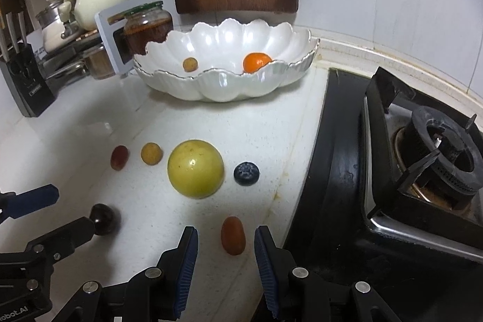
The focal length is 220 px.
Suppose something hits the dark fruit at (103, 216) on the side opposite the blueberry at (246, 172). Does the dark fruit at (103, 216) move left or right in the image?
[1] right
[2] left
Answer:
1
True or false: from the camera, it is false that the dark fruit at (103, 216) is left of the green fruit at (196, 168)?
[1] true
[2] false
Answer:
2
